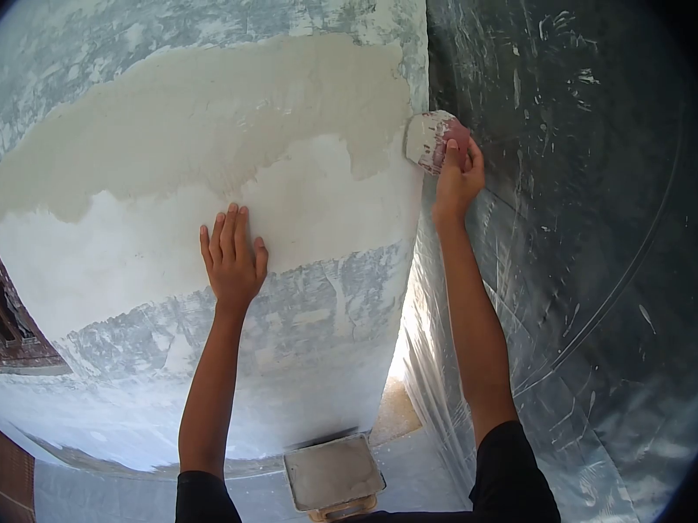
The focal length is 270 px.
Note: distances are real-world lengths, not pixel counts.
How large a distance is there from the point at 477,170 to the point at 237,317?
42.7cm

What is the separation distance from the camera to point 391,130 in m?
0.38

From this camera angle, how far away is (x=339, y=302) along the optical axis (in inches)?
20.91

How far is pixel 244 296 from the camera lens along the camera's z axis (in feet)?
1.29

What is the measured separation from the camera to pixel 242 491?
0.96 metres

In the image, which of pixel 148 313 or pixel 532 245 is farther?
pixel 148 313

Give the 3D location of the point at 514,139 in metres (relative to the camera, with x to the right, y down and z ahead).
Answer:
(0.224, -0.163, 0.281)

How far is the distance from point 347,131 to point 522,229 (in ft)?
0.96

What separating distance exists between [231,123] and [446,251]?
1.127 feet

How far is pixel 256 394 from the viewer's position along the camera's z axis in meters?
0.61

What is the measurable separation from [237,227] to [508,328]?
501 mm

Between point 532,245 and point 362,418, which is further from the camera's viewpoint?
point 362,418

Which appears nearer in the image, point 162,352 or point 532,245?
point 532,245

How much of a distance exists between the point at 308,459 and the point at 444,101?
47.97 inches

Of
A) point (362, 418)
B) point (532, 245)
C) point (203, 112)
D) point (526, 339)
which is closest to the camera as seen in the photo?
point (203, 112)

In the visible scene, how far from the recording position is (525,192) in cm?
30.0

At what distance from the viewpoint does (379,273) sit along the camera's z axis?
52.2 cm

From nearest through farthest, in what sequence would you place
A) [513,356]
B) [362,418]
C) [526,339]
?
1. [526,339]
2. [513,356]
3. [362,418]

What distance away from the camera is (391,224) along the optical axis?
0.47m

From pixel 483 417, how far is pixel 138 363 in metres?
0.67

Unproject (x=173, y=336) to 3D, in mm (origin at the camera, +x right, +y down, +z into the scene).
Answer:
(-343, 147, 431)

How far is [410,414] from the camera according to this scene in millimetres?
1506

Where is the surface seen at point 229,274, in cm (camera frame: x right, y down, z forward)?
(-17.9, 1.9, 37.4)
